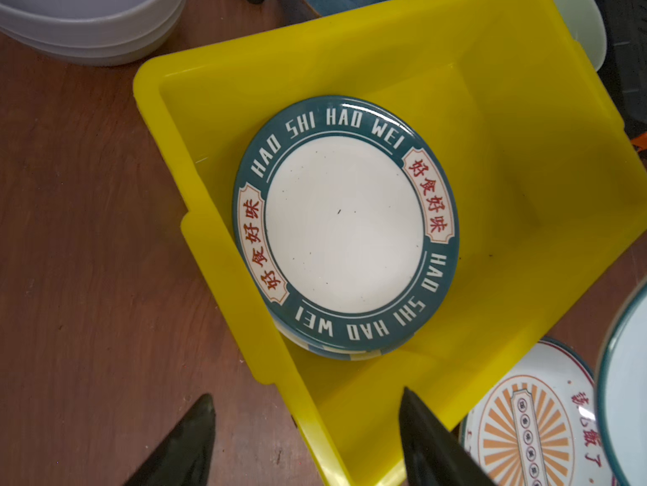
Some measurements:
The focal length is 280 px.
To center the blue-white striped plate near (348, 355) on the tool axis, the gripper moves 1.3 inches to the right and 3.2 inches down.
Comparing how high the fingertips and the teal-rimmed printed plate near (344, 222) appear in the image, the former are lower.
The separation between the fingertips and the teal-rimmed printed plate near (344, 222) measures 6.9 inches.
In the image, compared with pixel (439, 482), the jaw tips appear higher.
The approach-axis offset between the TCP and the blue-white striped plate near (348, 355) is 3.8 inches.
